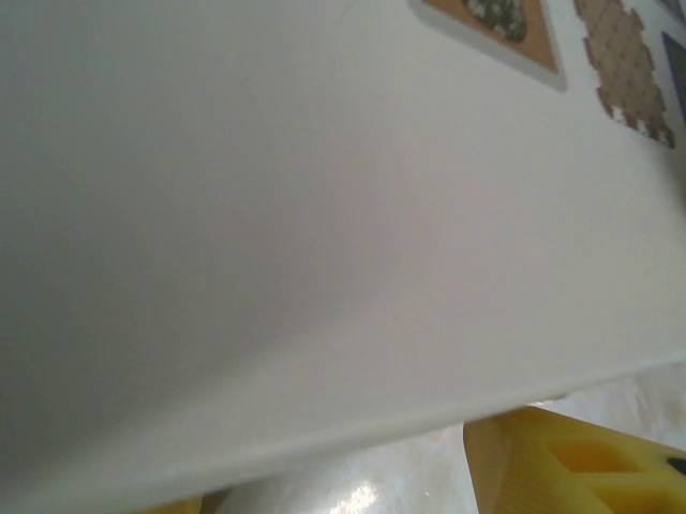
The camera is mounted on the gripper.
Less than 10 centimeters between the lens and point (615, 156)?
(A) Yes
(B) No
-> A
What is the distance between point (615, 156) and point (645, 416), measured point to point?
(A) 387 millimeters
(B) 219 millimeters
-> B
